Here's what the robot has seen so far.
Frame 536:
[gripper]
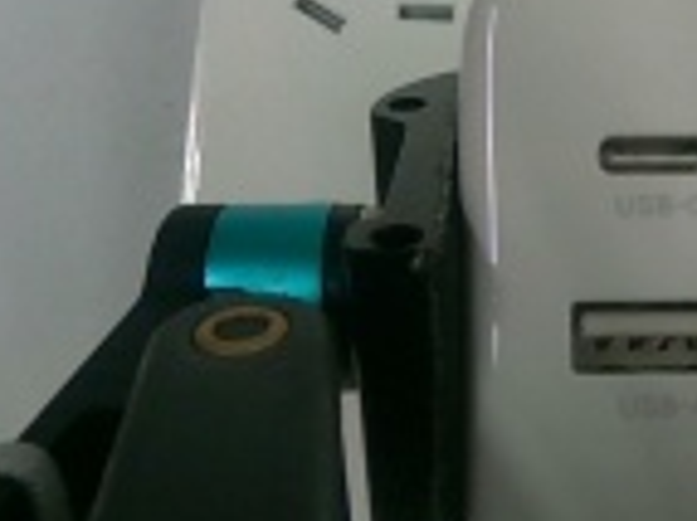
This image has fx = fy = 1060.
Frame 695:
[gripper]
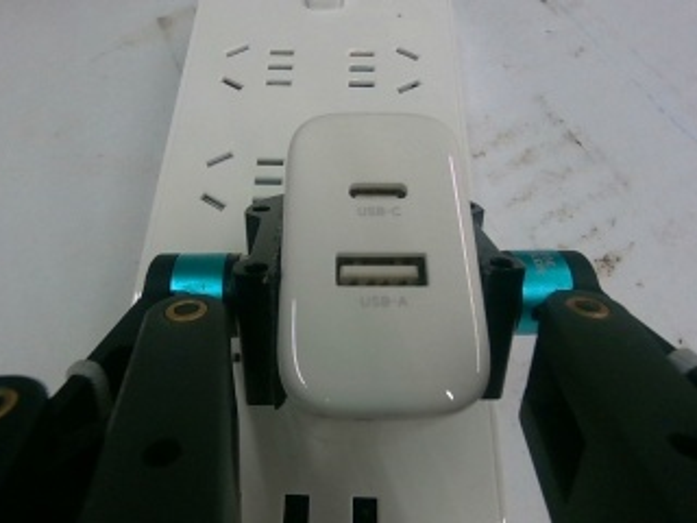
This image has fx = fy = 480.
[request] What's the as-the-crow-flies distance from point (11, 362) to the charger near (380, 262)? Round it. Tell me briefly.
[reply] Just about 5 inches.
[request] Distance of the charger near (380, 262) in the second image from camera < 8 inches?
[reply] yes
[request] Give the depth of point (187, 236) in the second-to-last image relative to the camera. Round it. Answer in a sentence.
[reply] The depth is 4 inches.
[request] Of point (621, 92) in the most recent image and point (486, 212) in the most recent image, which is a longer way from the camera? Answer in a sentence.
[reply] Point (621, 92) in the most recent image sits farther back.
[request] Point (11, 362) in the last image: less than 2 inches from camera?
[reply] no
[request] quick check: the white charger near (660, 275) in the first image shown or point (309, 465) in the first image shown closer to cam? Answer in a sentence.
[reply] That would be point (309, 465) in the first image shown.
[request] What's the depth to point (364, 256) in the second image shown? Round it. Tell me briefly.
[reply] Close to 3 inches.
